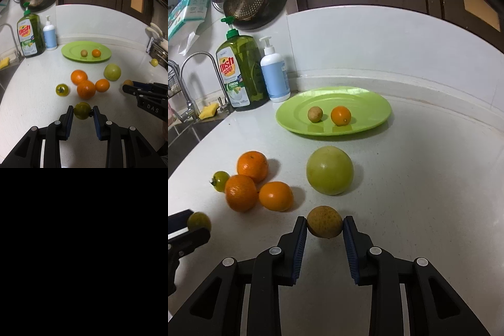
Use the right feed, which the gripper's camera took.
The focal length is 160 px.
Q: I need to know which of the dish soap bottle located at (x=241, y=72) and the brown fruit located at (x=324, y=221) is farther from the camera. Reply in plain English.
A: The dish soap bottle, by depth.
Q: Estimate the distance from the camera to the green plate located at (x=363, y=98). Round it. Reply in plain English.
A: About 33 cm.
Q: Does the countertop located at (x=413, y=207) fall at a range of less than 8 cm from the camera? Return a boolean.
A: False
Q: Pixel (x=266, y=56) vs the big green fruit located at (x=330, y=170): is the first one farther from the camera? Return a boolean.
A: True
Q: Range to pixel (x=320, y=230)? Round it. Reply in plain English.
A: It's about 11 cm away.
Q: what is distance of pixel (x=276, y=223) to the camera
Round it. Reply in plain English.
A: Roughly 15 cm from the viewpoint.
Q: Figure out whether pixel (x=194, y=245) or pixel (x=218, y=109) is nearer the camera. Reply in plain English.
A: That's pixel (x=194, y=245).
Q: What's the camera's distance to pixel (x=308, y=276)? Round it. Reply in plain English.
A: Somewhere near 11 cm.
